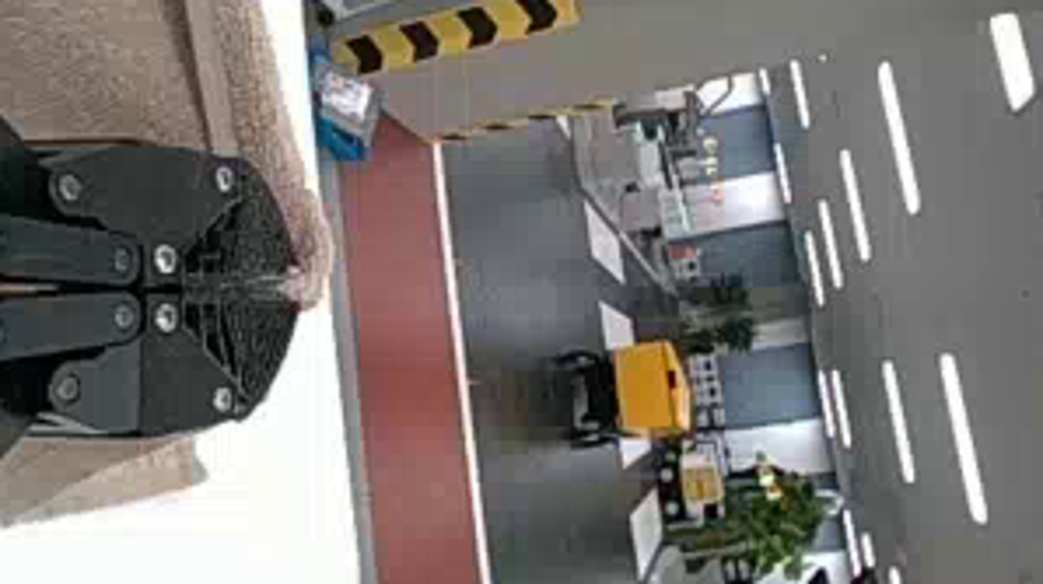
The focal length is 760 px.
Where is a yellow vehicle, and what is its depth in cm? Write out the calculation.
Location: (631, 389)
Endpoints: (620, 350), (632, 434)
Apparent span = sqrt((632 - 620)^2 + (434 - 350)^2) = 85 px
True span: about 51.2 cm
Depth = focal length * true span / apparent span = 760 * 51.2 / 85 = 457.8 cm
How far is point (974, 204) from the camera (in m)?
4.713
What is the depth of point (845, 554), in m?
12.550
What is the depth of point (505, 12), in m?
2.257
